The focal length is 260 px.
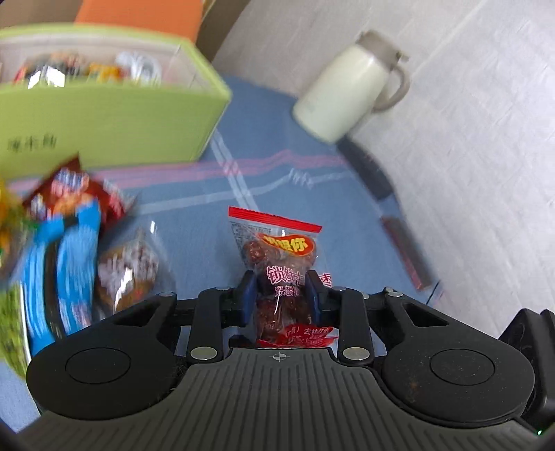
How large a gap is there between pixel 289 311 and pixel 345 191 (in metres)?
0.343

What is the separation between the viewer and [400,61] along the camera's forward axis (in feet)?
1.556

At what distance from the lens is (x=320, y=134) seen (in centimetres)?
52.5

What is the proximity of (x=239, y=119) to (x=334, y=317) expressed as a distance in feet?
1.188

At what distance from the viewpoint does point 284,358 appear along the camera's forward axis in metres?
0.060

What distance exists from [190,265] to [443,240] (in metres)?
0.494

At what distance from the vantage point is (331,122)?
1.660ft

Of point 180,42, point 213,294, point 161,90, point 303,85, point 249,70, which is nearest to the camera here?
point 213,294

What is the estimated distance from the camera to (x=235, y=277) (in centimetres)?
21.7

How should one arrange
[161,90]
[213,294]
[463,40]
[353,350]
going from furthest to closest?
[463,40] > [161,90] > [213,294] > [353,350]

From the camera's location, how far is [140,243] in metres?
0.155

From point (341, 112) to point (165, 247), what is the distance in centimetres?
43.5

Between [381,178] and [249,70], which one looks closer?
[381,178]

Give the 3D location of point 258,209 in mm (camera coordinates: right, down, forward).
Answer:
(-27, -10, 287)

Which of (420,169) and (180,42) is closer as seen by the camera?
(180,42)

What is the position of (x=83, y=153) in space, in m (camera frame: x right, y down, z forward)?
(-0.169, -0.055, 0.165)

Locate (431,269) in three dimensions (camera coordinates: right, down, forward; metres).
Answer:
(0.304, 0.103, 0.464)

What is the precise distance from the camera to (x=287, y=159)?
0.390 metres

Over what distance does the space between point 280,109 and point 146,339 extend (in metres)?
0.522

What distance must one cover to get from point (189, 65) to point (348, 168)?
0.373 meters

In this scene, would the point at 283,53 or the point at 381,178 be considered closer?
the point at 381,178

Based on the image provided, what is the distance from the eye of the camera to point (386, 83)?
48.8 centimetres

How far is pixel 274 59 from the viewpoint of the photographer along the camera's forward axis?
73.9 centimetres
